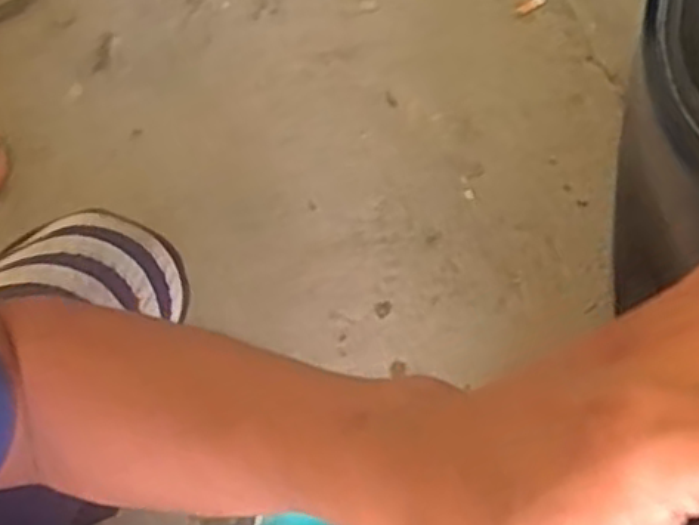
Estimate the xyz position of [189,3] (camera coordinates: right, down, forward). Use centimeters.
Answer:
(-20.0, -32.3, 110.6)

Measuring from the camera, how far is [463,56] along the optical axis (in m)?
1.103

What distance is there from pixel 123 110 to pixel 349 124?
10.49 inches

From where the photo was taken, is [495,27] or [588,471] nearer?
[588,471]

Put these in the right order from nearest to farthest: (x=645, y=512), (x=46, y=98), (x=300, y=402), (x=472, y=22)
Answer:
(x=645, y=512), (x=300, y=402), (x=46, y=98), (x=472, y=22)

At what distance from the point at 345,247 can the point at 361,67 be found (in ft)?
0.836

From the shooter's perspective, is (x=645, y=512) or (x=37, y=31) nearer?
(x=645, y=512)

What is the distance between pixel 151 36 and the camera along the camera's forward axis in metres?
1.081

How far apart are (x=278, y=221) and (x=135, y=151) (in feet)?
0.616

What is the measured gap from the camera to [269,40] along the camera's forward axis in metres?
1.102

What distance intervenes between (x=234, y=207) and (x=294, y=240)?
78 mm

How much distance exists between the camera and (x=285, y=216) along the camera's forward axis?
0.989m

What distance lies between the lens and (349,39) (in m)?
1.107

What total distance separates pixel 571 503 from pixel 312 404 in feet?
0.386

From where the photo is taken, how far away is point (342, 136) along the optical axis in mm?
1041

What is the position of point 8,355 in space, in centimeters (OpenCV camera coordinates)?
(-14.3, 3.9, 36.8)

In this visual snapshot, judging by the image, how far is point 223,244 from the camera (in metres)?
0.966

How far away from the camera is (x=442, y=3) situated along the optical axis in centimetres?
114.0

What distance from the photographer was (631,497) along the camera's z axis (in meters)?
0.190

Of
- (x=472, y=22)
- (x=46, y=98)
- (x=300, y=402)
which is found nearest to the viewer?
(x=300, y=402)

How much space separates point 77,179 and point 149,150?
0.089 metres

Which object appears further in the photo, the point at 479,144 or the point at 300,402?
the point at 479,144

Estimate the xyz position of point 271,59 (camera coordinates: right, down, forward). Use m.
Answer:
(-0.096, -0.248, 1.088)
